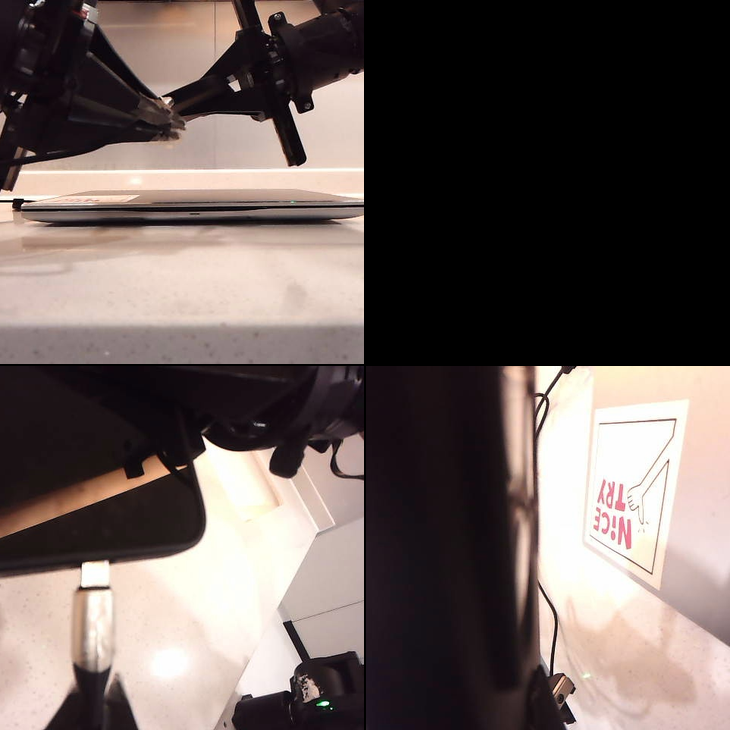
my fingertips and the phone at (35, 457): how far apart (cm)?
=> 6.2 cm
